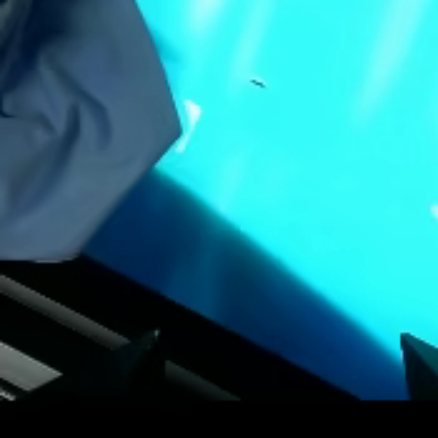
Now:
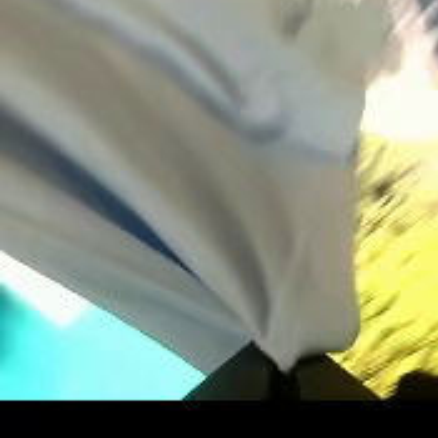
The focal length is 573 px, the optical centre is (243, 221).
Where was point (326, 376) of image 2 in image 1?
on the gripper
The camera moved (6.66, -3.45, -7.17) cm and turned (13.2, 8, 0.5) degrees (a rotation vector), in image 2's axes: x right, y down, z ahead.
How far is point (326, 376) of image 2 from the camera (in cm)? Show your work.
Same point in image 1: it moves with the camera, so can't triangulate
Estimated depth: about 15.1 cm
